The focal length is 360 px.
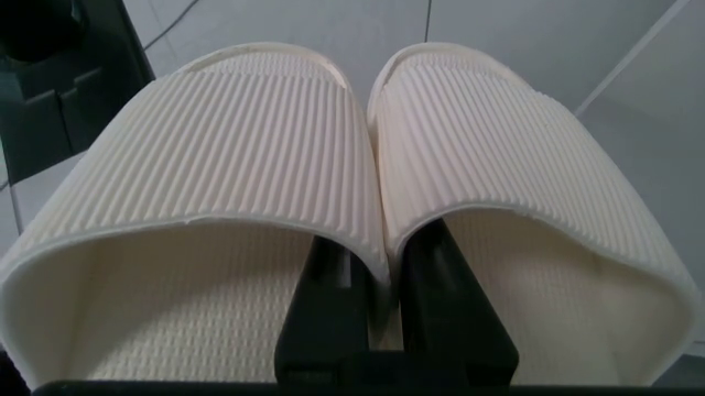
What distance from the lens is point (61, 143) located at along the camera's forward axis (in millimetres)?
592

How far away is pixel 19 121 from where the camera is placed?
0.611 meters

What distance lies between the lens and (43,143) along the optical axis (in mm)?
597

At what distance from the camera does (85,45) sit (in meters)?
0.625

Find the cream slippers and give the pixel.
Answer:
[220,143]
